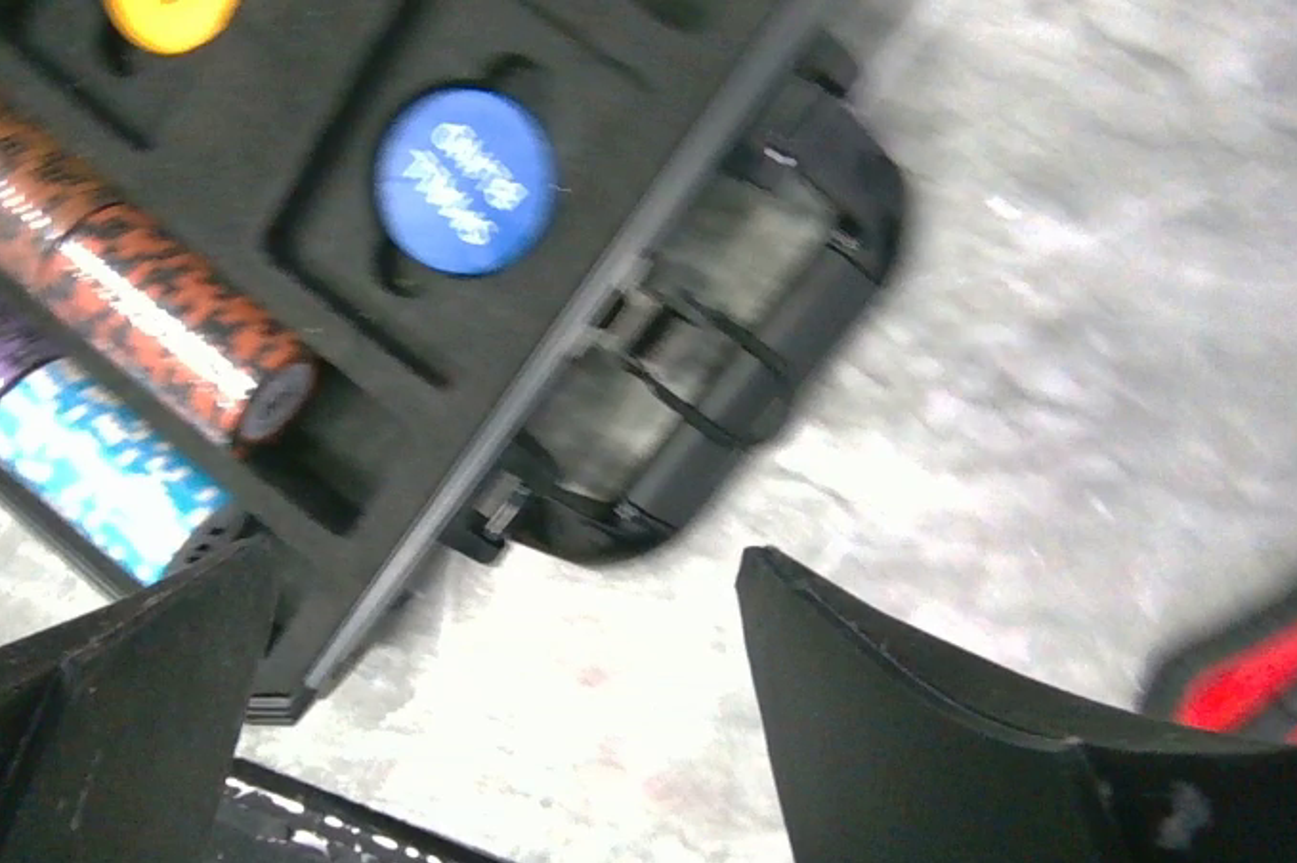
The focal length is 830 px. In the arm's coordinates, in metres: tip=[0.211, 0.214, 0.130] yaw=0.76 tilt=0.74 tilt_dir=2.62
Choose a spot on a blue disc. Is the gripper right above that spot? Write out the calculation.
Blue disc: pixel (467, 172)
Spot straight below the gripper: (617, 453)
Gap right in the picture ≈ -0.034 m
Gap up in the picture ≈ 0.080 m
Picture right, in the arm's axes = (cos(yaw), sin(yaw)) = (cos(0.76), sin(0.76)) = (0.725, 0.689)
Picture up, in the arm's axes = (-sin(yaw), cos(yaw)) = (-0.689, 0.725)
Move = gap right × picture right + gap up × picture up = -0.034 × (0.725, 0.689) + 0.080 × (-0.689, 0.725) = (-0.080, 0.035) m
Target = tip + move = (0.211, 0.214) + (-0.080, 0.035) = (0.131, 0.249) m
Distance to move = √((-0.080)² + 0.035²) = 0.087 m
Lined up (within 0.02 m)? 0.087 ≥ 0.02, so no
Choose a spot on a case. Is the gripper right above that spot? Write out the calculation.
Case: pixel (679, 90)
Spot straight below the gripper: (617, 453)
Gap right in the picture ≈ 0.023 m
Gap up in the picture ≈ 0.094 m
Picture right, in the arm's axes = (cos(yaw), sin(yaw)) = (cos(0.76), sin(0.76)) = (0.725, 0.689)
Picture up, in the arm's axes = (-sin(yaw), cos(yaw)) = (-0.689, 0.725)
Move = gap right × picture right + gap up × picture up = 0.023 × (0.725, 0.689) + 0.094 × (-0.689, 0.725) = (-0.048, 0.084) m
Target = tip + move = (0.211, 0.214) + (-0.048, 0.084) = (0.163, 0.298) m
Distance to move = √((-0.048)² + 0.084²) = 0.097 m
Lined up (within 0.02 m)? 0.097 ≥ 0.02, so no
